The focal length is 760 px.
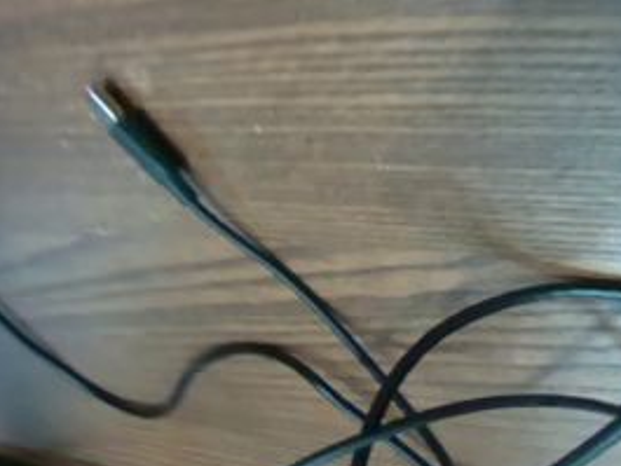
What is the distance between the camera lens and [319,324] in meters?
0.295

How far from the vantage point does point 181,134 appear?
0.268 meters

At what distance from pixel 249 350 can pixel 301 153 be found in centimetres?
11.5

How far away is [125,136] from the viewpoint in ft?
0.890

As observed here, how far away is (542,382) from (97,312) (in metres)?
0.216

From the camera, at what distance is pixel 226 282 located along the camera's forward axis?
309mm

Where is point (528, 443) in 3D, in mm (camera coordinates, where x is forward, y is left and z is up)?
(276, -82, -80)

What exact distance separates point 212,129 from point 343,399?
0.413ft

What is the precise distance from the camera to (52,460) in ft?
1.741

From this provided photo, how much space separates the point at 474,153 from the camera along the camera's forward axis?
211 mm

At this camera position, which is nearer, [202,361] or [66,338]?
[202,361]

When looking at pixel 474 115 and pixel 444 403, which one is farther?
pixel 444 403

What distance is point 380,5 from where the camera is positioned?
19.9cm

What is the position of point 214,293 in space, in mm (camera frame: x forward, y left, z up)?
(317, 37, -25)

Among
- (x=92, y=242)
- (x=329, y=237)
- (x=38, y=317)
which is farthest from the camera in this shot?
(x=38, y=317)

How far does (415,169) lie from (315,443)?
6.86 inches

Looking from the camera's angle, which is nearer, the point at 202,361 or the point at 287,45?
the point at 287,45

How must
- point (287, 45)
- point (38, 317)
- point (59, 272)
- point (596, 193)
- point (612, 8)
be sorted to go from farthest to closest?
point (38, 317) > point (59, 272) > point (287, 45) > point (596, 193) > point (612, 8)

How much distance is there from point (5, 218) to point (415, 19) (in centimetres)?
23.4

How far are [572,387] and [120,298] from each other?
0.205 m

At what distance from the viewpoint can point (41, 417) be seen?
49.2cm

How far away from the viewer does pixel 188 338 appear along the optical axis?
0.349 metres

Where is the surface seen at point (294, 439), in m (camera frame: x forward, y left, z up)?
(0.358, 0.007, -0.097)
